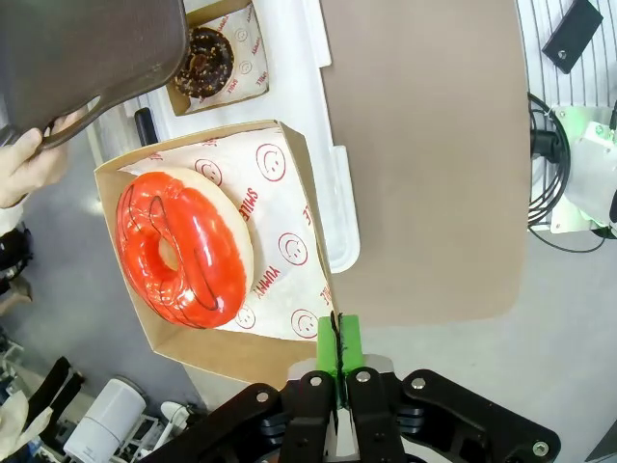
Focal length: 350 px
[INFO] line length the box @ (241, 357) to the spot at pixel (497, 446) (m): 0.168
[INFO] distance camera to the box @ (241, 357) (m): 0.209
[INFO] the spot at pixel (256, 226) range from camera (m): 0.170
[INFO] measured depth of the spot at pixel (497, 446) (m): 0.070
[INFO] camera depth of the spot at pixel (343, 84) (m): 0.402
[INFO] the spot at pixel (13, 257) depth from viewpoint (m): 2.003
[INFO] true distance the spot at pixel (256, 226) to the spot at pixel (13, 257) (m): 2.895
